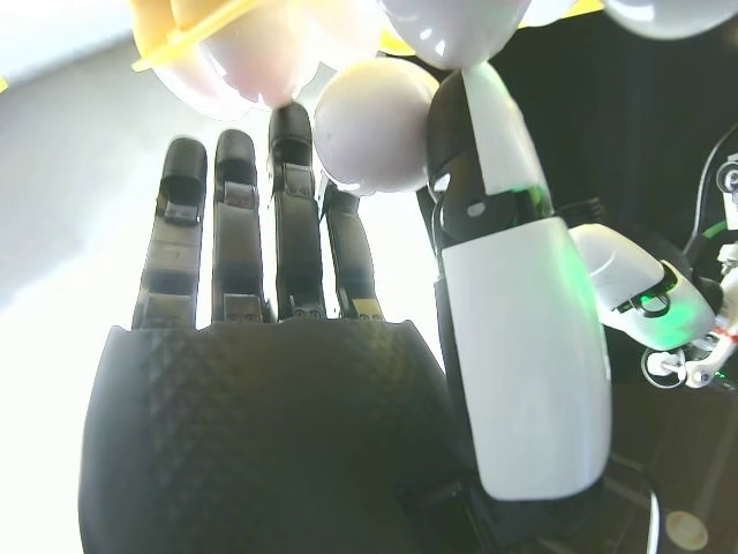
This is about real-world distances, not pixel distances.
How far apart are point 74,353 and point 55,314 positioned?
0.038m

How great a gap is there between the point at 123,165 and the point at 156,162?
0.025 meters

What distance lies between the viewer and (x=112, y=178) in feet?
0.958

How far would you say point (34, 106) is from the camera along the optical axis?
253 millimetres

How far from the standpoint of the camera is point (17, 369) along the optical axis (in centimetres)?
28.4

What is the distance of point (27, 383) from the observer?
0.290 meters

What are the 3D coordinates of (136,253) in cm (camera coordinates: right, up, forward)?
(-20.7, 3.0, 31.5)

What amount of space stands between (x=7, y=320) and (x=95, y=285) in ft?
0.211

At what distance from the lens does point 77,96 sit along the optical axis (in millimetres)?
267

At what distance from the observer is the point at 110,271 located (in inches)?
12.07

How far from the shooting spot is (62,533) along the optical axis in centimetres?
33.0

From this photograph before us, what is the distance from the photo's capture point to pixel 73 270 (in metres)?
0.291

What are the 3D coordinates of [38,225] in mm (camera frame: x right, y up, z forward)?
(-258, 48, 271)

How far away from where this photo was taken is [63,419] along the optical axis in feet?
1.023

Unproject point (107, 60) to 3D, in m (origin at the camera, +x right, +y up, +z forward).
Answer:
(-0.205, 0.176, 0.271)

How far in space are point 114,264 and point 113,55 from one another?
166 millimetres
